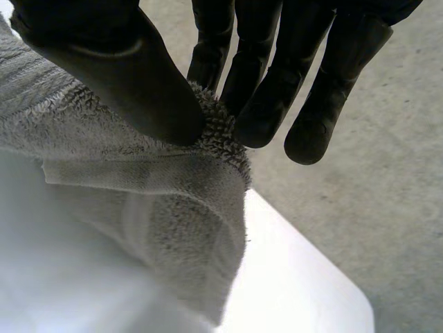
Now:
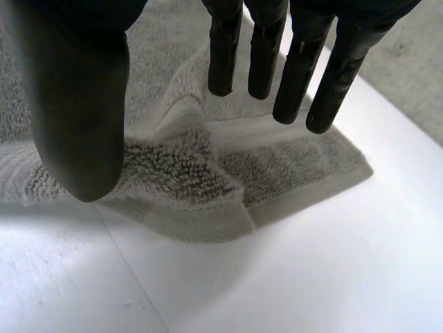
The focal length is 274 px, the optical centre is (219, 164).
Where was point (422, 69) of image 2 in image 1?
[267, 166]
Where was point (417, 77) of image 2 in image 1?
[264, 171]
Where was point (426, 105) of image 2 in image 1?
[272, 190]
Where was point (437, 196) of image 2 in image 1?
[275, 259]
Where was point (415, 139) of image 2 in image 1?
[266, 215]
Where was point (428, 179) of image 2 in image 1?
[271, 246]
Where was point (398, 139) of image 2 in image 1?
[253, 218]
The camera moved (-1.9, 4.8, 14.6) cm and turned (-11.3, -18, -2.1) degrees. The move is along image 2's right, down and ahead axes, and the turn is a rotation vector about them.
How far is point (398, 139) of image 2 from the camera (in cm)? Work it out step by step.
Match in image 1: (253, 218)
Lens distortion: small
With the camera's turn undone = (253, 218) rotated by (11.3, 18, 2.1) degrees = (344, 168)
Parallax in x = 344 − 398 = -54 px
Pixels from centre = 344 − 219 = 125 px
Depth = (focal length × move right − pixels from centre × move ahead) / parallax = (274 × (-1.9) − 125 × 14.6) / (-54) = (-520.6 − 1825) / (-54) = -2345.6 / (-54) = 43.4 cm
